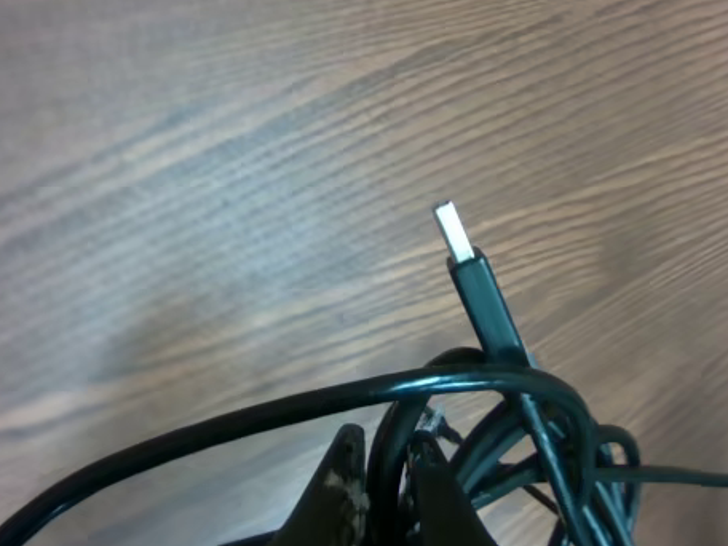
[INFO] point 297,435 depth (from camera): 12 in.
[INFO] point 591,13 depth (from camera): 15 in.
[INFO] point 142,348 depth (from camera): 11 in.
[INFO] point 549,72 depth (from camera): 14 in.
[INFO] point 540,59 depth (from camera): 14 in.
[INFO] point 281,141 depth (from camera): 12 in.
